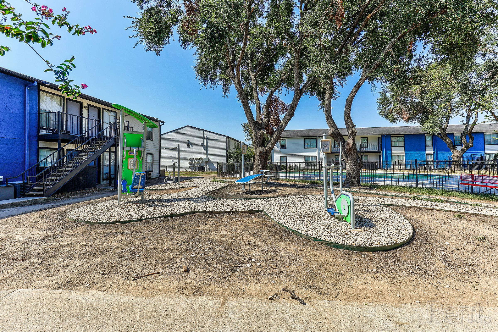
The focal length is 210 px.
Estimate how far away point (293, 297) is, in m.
2.496
